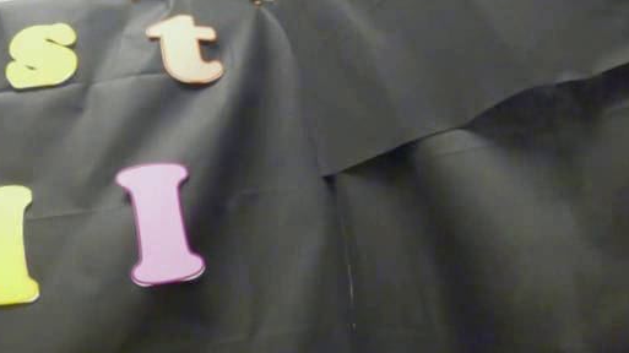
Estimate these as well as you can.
pixel <151, 156> to pixel <240, 56> dist (centimeters):
45.9
pixel <206, 114> camera distance (centimeters):
98.8
depth reading for pixel <345, 110> (centimeters):
101.2
closer to camera (pixel <326, 216> vs pixel <179, 309>):
pixel <179, 309>
pixel <240, 56> observed depth (centimeters):
112.2
3D distance between pixel <206, 114> and pixel <36, 200> (centimeters):
49.0
estimated 3D distance, pixel <326, 216> to pixel <345, 110> (centimeters):
31.5
